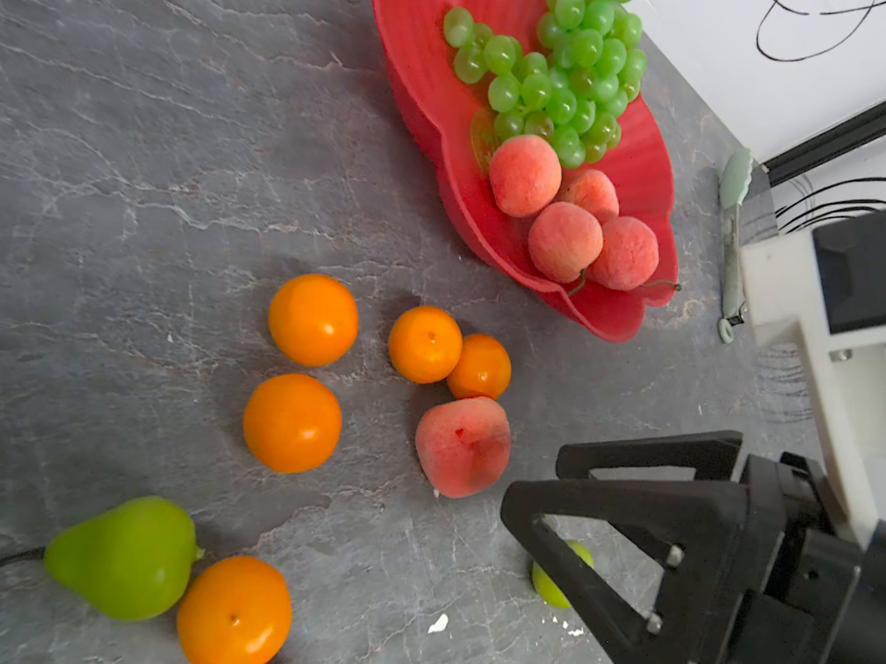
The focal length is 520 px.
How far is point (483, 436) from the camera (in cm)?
22.3
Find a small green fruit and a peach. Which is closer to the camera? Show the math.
Small green fruit: at (122, 560), depth: about 13.6 cm
Peach: at (464, 428), depth: about 22.0 cm
Depths: 13.6 < 22.0
Closer to the camera: small green fruit
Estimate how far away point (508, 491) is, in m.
0.192
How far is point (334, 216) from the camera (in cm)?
23.6
